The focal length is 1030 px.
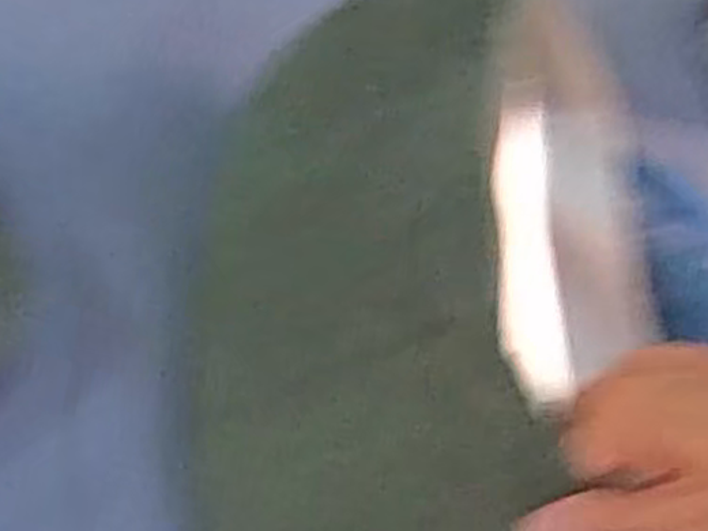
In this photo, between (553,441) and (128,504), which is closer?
(553,441)

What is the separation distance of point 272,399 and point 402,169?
5.41 inches

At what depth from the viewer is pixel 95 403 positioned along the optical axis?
59.1cm

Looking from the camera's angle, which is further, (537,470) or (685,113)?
(685,113)

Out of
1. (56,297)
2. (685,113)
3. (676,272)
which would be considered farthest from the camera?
(685,113)

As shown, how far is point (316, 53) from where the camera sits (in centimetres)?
64.2

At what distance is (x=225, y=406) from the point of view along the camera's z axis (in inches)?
22.32

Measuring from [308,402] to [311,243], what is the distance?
9.4 cm

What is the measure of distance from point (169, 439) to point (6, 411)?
95mm

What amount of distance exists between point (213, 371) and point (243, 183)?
0.124 m

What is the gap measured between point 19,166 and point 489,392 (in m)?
0.369

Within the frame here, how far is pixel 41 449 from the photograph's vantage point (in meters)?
0.569

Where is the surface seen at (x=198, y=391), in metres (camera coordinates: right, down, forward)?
(-0.090, 0.073, 0.589)

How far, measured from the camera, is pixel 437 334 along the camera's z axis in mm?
478

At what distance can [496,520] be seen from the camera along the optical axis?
44.3 centimetres

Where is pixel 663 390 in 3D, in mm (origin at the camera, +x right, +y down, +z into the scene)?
(118, 48, 412)

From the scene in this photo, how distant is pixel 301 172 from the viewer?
60.4cm

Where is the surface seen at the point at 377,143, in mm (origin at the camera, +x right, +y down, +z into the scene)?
(12, -66, 565)

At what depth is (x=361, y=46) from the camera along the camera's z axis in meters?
0.606

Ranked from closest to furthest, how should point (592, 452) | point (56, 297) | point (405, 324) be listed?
point (592, 452) < point (405, 324) < point (56, 297)

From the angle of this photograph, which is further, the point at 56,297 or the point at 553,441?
the point at 56,297

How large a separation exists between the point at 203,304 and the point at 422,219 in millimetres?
169

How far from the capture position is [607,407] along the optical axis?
0.414m
